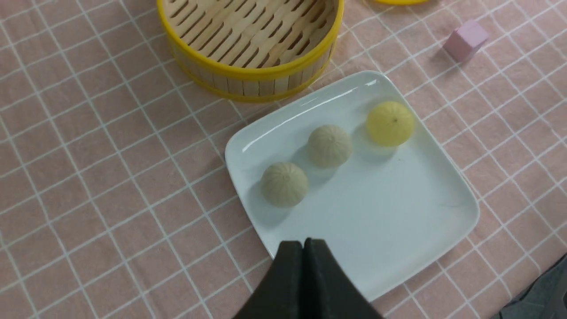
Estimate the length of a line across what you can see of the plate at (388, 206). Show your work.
Actual size ≈ 23.9 cm
Edges: (291, 103), (408, 278)
Size in pixels = √((408 - 291)² + (278 - 103)²) = 211 px
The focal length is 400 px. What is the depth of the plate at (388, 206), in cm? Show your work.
Distance = focal length · actual size / size in pixels = 400 · 23.9 / 211 = 45.3 cm
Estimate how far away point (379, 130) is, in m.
0.460
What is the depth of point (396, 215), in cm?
45.9
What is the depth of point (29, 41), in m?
0.506
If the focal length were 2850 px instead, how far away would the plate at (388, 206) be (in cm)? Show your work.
Distance = focal length · actual size / size in pixels = 2850 · 23.9 / 211 = 322.8 cm
